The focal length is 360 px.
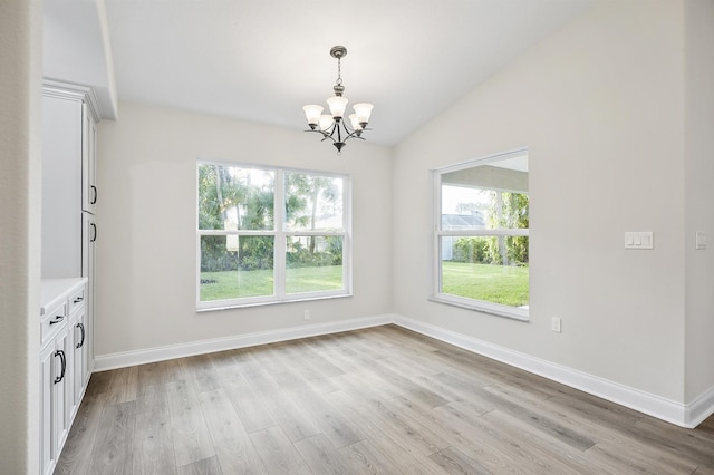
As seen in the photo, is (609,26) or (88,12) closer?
(88,12)

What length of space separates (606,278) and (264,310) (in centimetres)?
334

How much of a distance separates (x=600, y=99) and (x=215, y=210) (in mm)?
3722

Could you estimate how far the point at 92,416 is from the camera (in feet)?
8.07

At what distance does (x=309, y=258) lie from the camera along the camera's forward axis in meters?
4.57

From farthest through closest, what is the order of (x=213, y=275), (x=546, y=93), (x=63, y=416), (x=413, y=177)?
(x=413, y=177), (x=213, y=275), (x=546, y=93), (x=63, y=416)

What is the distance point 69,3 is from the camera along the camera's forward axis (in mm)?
2125

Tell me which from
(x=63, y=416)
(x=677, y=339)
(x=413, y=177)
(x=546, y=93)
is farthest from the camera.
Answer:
(x=413, y=177)

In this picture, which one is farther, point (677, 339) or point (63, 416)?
point (677, 339)

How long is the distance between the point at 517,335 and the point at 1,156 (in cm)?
367

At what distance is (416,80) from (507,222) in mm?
1710

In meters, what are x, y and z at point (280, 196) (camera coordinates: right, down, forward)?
(-0.92, -0.49, 4.32)

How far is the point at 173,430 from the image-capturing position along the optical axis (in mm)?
2303

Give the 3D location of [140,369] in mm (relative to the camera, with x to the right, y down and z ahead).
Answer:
(-2018, 1229, 3326)

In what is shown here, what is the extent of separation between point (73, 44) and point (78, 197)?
103 cm

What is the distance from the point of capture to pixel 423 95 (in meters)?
3.87

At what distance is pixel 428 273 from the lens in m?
4.50

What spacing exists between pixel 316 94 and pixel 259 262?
1.99 meters

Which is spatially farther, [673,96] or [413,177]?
[413,177]

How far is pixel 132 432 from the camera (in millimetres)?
2285

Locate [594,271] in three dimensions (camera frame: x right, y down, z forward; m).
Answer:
(1.88, 0.27, 2.84)

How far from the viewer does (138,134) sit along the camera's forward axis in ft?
11.4

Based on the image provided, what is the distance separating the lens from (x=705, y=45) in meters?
2.53
